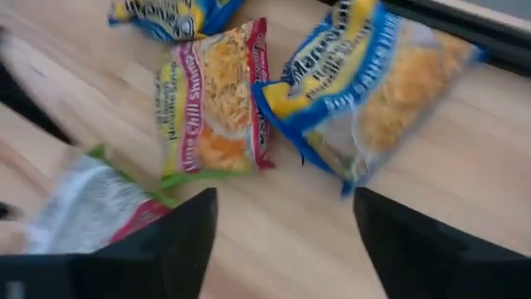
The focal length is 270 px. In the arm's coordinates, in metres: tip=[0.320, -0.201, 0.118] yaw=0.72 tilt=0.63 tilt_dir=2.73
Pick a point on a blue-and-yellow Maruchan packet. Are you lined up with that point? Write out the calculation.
Blue-and-yellow Maruchan packet: pixel (373, 66)
Spot straight below the gripper: (318, 201)
Gap right in the image ≈ 0.046 m
Gap up in the image ≈ 0.090 m
Image right, in the arm's axes = (cos(yaw), sin(yaw)) = (cos(0.72), sin(0.72)) = (0.752, 0.659)
Image up, in the arm's axes = (-sin(yaw), cos(yaw)) = (-0.659, 0.752)
Move = gap right × image right + gap up × image up = 0.046 × (0.752, 0.659) + 0.090 × (-0.659, 0.752) = (-0.025, 0.098) m
Target = tip + move = (0.320, -0.201) + (-0.025, 0.098) = (0.295, -0.103) m
Distance to move = √((-0.025)² + 0.098²) = 0.101 m
Lined up (within 0.02 m)? 0.101 ≥ 0.02, so no
